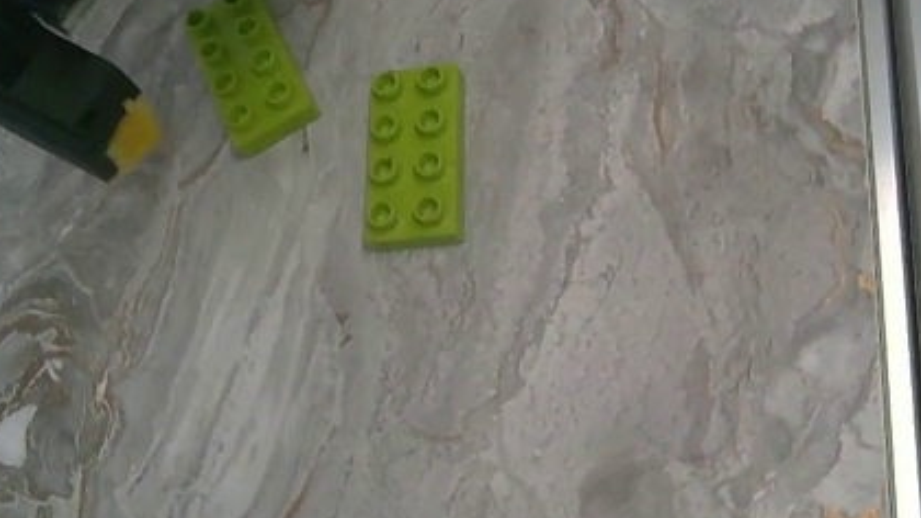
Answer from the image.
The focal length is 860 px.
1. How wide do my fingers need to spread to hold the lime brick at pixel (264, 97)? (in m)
0.030 m, roughly.
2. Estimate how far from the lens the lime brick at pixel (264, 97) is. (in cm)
Approximately 30.7 cm.
